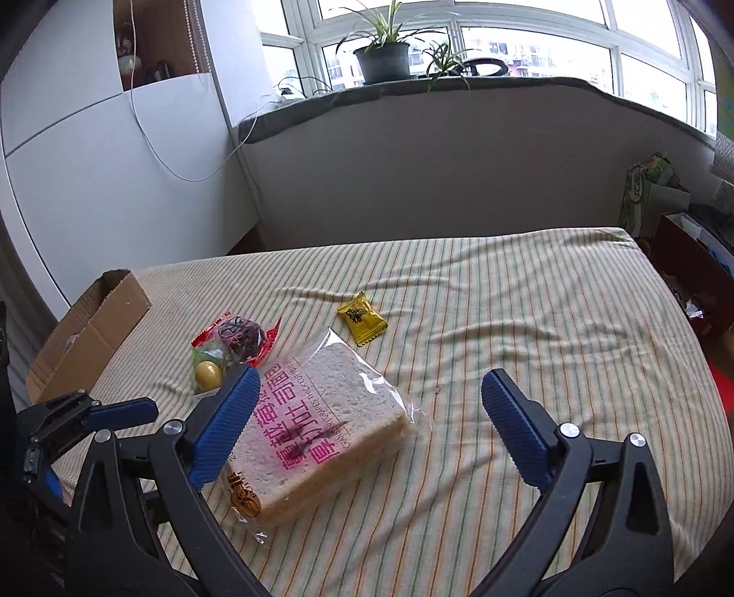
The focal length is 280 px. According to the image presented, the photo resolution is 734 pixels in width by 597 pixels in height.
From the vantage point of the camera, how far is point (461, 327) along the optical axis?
0.671 ft

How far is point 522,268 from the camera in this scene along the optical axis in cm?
23.7

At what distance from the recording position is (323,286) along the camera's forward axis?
0.28m

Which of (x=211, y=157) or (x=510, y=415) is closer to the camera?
(x=510, y=415)

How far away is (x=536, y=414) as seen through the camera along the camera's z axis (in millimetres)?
71

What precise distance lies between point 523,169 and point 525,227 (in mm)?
156

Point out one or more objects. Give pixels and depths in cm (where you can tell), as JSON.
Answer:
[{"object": "brown cardboard box", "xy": [87, 340]}, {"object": "striped bed", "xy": [528, 322], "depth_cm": 19.0}, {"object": "clear-bagged sliced bread loaf", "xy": [317, 427]}]

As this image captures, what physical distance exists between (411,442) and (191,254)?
0.66 metres

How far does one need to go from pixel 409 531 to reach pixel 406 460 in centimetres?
4.3

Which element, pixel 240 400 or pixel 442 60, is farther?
pixel 442 60

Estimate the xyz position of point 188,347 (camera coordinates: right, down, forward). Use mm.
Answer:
(-186, 60, 246)

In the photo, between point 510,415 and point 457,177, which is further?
point 457,177

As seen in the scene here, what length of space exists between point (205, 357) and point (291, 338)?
0.267ft

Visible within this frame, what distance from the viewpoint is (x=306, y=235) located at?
82.9cm

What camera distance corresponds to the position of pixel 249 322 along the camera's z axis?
0.720ft

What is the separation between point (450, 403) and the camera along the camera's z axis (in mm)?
160

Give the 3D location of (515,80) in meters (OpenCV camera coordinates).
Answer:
(0.324, -0.461, 0.429)

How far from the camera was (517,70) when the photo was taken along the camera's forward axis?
893 mm
